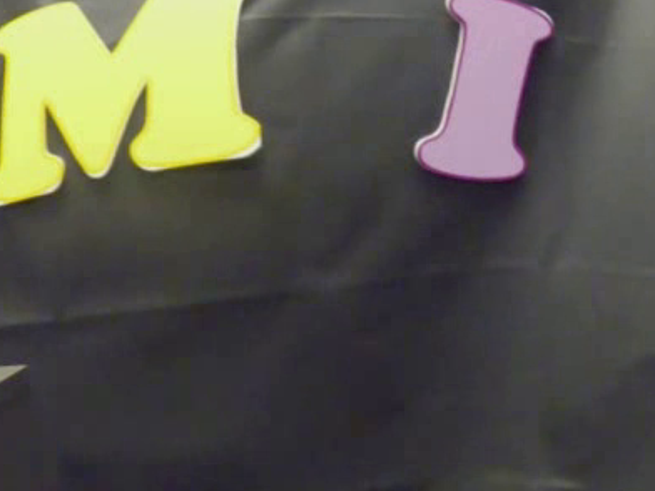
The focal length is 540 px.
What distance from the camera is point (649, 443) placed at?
58.4 cm

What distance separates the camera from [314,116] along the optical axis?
59.7cm

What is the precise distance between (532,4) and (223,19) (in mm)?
373

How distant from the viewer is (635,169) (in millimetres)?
602

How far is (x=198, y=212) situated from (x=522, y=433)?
1.747 ft

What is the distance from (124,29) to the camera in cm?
55.7

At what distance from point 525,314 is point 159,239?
0.46 metres

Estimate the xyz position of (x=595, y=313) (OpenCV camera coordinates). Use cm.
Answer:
(33.9, 8.8, 62.1)

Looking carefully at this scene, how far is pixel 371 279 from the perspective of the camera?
2.067 feet

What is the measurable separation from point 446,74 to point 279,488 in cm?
64.5

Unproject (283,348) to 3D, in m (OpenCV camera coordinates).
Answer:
(-0.054, 0.138, 0.635)

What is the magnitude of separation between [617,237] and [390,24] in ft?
1.35

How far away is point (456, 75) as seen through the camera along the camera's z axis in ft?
1.96

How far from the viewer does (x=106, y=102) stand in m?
0.57

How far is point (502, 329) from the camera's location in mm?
646

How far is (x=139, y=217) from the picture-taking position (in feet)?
1.97

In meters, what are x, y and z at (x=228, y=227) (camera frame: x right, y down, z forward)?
(-0.113, -0.027, 0.610)

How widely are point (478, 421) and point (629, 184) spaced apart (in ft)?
1.36
